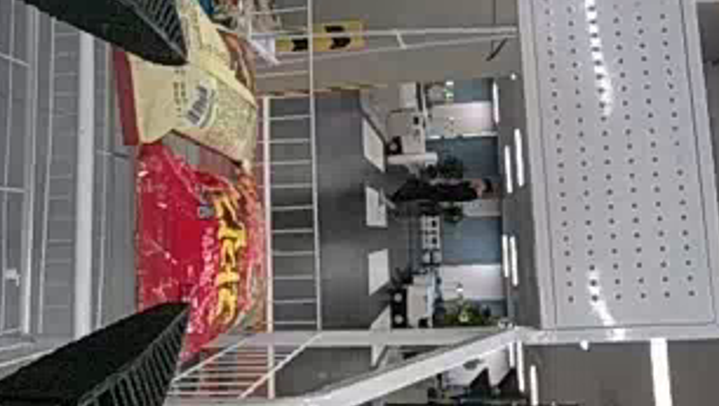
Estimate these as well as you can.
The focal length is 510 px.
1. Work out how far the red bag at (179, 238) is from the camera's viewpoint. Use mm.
375
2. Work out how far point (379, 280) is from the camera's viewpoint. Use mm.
7877
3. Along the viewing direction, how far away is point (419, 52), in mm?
2509
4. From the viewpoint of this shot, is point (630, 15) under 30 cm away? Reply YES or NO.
NO
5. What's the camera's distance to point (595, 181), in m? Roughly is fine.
0.55
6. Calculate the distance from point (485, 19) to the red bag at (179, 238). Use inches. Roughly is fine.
82
